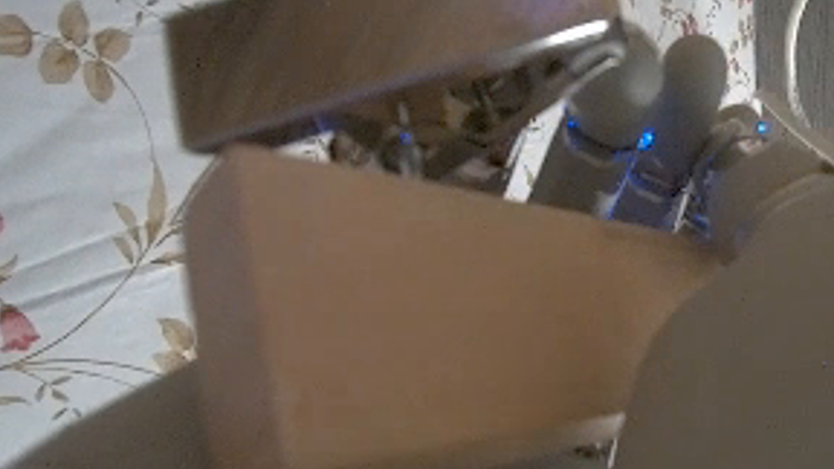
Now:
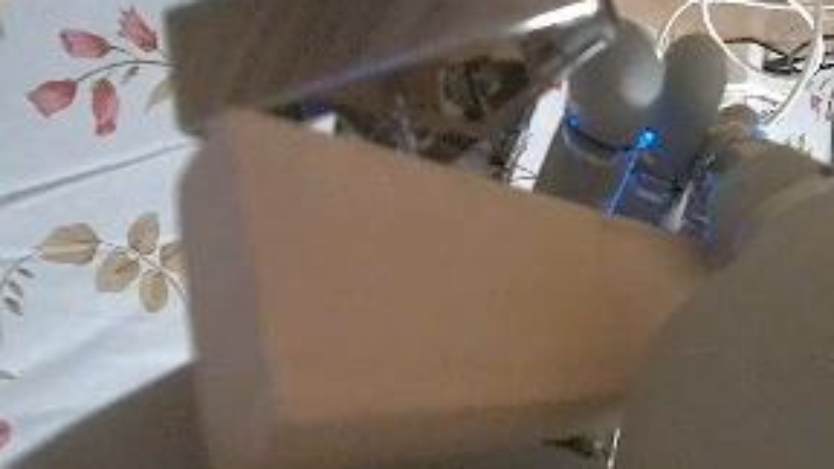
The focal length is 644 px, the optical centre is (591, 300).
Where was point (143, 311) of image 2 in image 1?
[93, 101]
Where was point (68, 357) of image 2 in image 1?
[35, 148]
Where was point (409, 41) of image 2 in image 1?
moved
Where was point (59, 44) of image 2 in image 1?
out of view
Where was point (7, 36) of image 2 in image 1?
out of view
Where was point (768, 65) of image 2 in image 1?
out of view
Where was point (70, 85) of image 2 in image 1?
out of view
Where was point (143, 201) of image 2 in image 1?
out of view
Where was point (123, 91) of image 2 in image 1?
out of view
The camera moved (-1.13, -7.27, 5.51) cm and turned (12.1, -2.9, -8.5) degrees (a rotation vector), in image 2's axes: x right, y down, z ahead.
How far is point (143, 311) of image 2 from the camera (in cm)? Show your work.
In image 1: (93, 101)
Lens distortion: small, but non-square pixels can throw off triangulation
Depth ≈ 36.8 cm
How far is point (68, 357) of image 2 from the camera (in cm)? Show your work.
In image 1: (35, 148)
Lens distortion: small, but non-square pixels can throw off triangulation
Depth ≈ 34.6 cm
